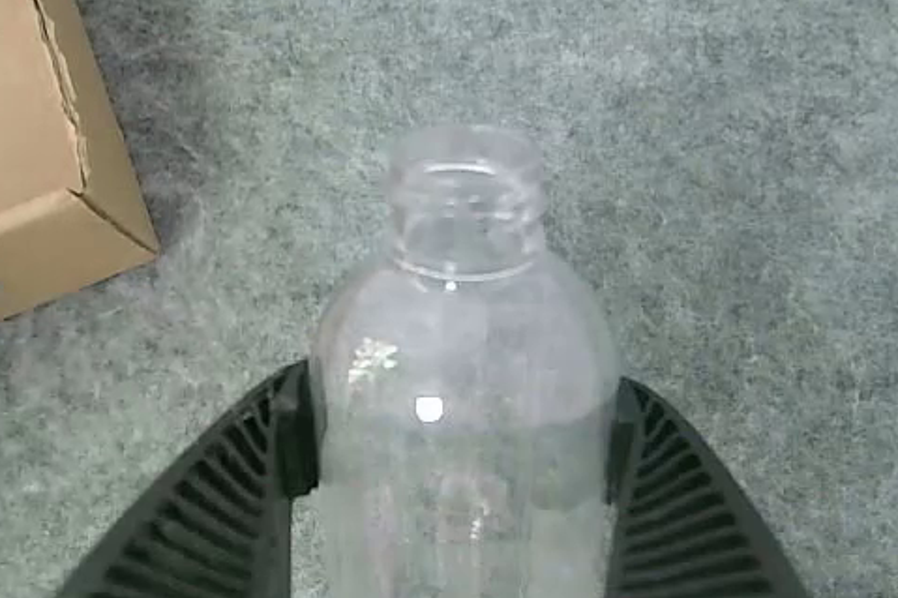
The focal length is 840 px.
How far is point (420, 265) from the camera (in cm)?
13.4
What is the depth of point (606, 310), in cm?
24.1
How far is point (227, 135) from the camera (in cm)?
25.8
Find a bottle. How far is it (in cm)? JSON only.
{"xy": [463, 355], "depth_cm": 12.8}
